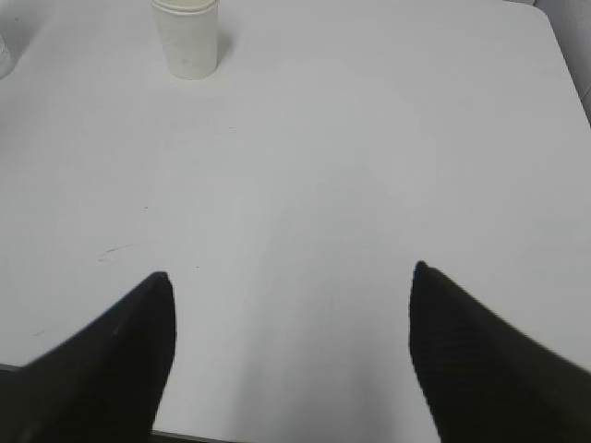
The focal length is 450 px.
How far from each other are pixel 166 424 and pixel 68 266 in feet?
0.471

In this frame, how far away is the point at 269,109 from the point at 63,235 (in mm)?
230

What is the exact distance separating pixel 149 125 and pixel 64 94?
0.098m

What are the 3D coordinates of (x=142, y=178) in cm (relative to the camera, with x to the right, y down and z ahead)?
(-13.9, -2.3, 40.7)

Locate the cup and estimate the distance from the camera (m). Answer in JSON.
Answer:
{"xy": [187, 35], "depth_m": 0.449}

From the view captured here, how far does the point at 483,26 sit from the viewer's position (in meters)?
0.608

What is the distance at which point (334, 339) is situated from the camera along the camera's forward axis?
33.4 cm

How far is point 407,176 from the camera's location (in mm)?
436

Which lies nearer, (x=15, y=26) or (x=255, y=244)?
(x=255, y=244)

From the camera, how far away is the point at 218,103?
47.4cm

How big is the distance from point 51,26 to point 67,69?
0.280 feet

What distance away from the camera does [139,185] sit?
402mm

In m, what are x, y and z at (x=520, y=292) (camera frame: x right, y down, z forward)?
(0.181, 0.071, 0.371)

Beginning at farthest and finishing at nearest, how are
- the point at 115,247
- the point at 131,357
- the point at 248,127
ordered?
1. the point at 248,127
2. the point at 115,247
3. the point at 131,357

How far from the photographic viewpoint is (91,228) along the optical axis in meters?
0.373

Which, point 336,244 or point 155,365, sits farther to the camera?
point 336,244

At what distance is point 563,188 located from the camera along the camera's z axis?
0.444 m

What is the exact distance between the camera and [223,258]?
1.201 feet
